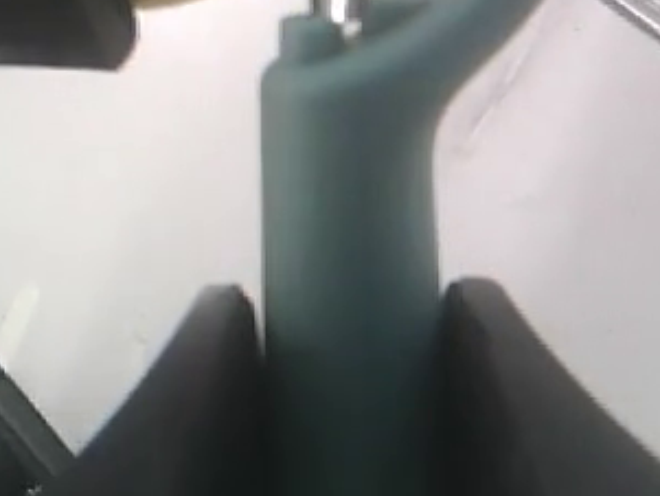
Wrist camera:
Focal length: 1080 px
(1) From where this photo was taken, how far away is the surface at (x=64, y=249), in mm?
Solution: 544 mm
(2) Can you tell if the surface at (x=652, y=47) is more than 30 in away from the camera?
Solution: no
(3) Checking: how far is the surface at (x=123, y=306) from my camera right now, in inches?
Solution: 20.1 in
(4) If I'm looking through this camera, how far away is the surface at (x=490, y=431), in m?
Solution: 0.091 m
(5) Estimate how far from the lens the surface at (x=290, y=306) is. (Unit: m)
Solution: 0.106 m
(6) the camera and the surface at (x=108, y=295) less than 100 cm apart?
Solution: yes
